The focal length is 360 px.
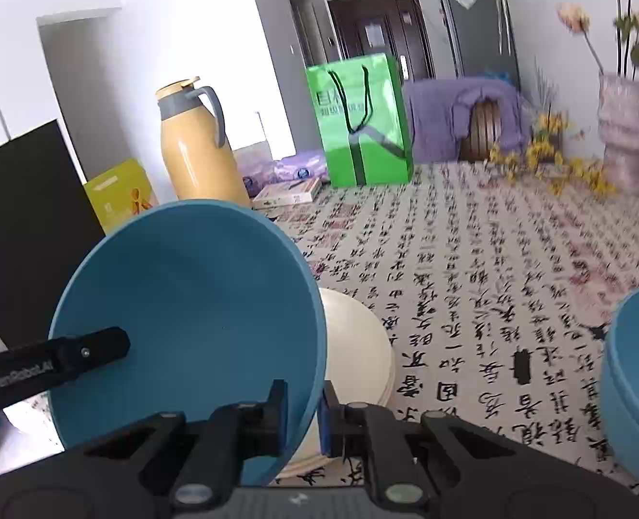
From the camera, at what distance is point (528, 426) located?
0.709ft

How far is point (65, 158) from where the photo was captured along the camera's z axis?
17.62 inches

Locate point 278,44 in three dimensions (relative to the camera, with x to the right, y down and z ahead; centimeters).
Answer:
(-32.6, -192.4, 275.1)

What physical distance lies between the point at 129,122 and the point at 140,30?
1.035 meters

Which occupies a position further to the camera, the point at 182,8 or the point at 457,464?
the point at 182,8

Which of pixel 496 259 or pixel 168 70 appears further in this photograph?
pixel 168 70

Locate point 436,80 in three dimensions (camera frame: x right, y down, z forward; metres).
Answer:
(0.445, -0.694, 1.198)

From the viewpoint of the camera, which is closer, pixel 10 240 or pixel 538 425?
pixel 538 425

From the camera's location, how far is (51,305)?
419mm

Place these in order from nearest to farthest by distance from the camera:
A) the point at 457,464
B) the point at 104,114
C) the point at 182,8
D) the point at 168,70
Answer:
the point at 457,464 < the point at 182,8 < the point at 168,70 < the point at 104,114

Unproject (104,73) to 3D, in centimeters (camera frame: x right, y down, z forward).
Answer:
(-223.8, -208.9, 297.3)

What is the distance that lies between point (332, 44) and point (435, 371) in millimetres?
4915

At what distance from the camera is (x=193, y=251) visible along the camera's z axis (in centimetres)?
16.0

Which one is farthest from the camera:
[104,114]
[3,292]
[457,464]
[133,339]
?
[104,114]

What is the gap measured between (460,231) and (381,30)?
478.2 cm

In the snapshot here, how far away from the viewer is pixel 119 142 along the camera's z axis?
11.193 feet

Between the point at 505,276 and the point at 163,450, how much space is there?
40.9 cm

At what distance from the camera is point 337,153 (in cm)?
74.2

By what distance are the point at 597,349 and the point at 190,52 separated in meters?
3.433

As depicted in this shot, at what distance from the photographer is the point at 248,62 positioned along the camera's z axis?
265.8cm

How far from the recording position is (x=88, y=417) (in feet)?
0.442

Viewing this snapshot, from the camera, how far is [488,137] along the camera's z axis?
114.7 cm

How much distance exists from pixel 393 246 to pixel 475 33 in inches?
118.14
